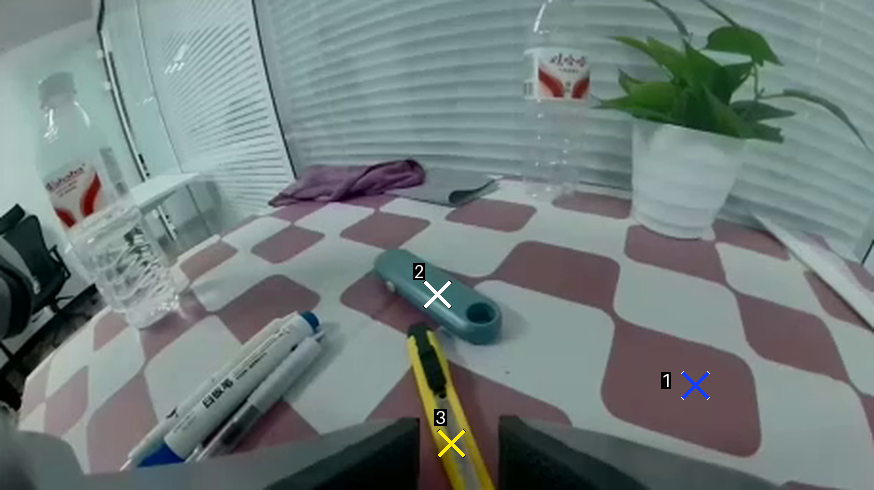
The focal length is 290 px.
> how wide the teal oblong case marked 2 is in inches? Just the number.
1.2
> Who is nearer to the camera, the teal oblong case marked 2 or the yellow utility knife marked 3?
yellow utility knife
